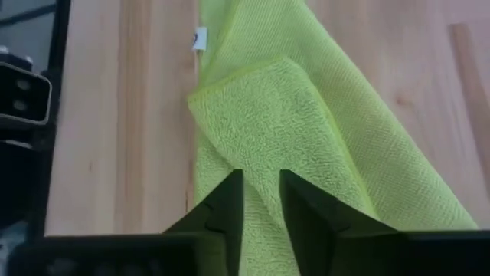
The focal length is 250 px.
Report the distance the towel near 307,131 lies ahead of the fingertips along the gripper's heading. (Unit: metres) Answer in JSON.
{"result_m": 0.067}
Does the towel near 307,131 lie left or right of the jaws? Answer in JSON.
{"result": "right"}
